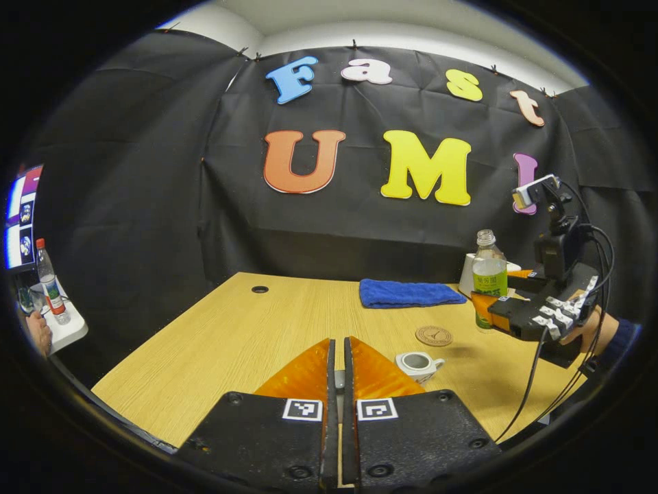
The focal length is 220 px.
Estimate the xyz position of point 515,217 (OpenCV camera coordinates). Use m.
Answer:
(0.720, -0.135, 0.618)

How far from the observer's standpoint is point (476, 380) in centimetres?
24.2

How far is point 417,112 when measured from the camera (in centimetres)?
64.5

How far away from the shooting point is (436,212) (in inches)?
26.99

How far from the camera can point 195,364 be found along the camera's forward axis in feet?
0.86

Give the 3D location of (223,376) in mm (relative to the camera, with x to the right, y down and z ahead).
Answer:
(-166, 225, 256)

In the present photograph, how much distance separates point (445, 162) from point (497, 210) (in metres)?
0.28

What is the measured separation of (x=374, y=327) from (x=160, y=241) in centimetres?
73.8

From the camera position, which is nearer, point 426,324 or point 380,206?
point 426,324

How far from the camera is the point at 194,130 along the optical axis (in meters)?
0.62

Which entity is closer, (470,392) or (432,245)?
(470,392)

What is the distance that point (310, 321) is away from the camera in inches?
18.64

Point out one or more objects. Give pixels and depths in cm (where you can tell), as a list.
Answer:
- round coaster (433, 335): 40.8 cm
- small bottle (51, 289)
- wooden table (227, 337): 36.8 cm
- blue cloth (408, 292): 59.4 cm
- white teapot (417, 364): 25.5 cm

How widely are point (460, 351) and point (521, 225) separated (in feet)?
2.18

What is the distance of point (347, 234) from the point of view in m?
0.74

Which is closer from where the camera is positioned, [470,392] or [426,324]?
[470,392]

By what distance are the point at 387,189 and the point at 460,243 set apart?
34.1cm

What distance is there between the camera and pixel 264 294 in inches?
23.79
